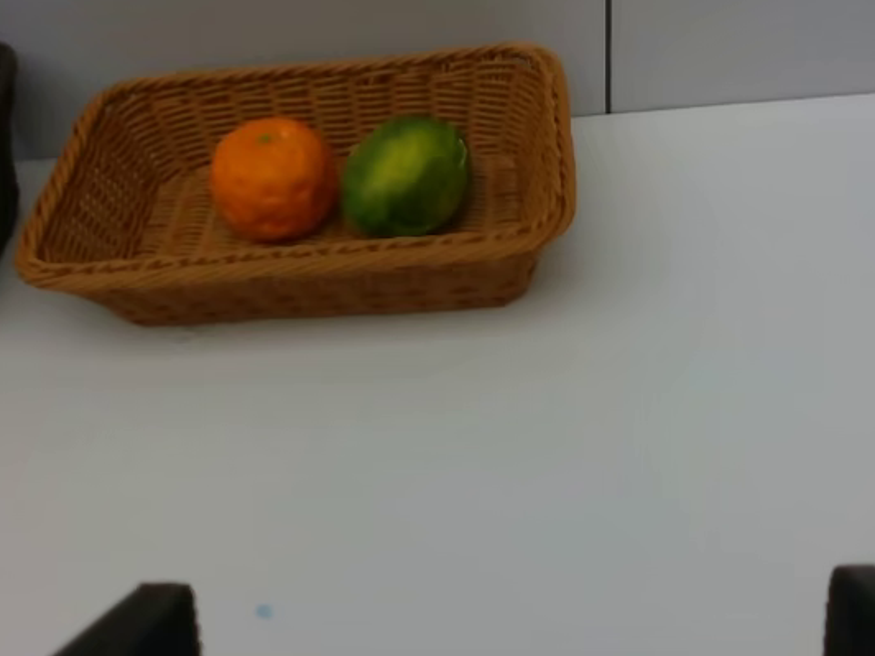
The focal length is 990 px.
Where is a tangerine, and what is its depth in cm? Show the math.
Position in the image: (273, 178)
Endpoints: (209, 180), (336, 180)
Span in pixels = 336 - 209 = 127 px
Physical span: about 6.9 cm
Distance from the camera = focal length * physical span / span in pixels = 990 * 6.9 / 127 = 53.8 cm
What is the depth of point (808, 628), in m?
0.40
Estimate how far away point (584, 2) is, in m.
0.60
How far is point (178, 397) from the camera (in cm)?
52.5
